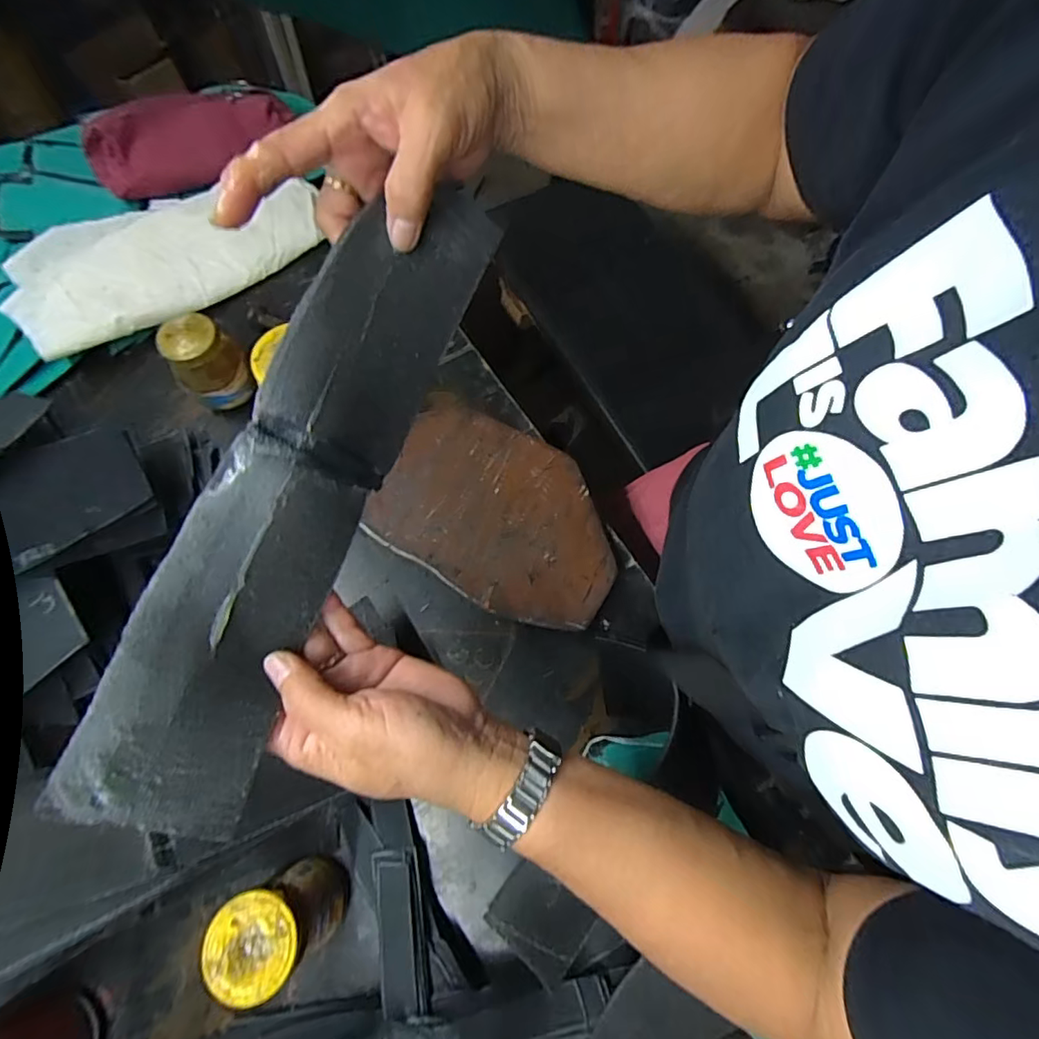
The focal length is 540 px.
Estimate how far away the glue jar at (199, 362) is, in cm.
54.1
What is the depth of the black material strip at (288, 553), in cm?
26.8
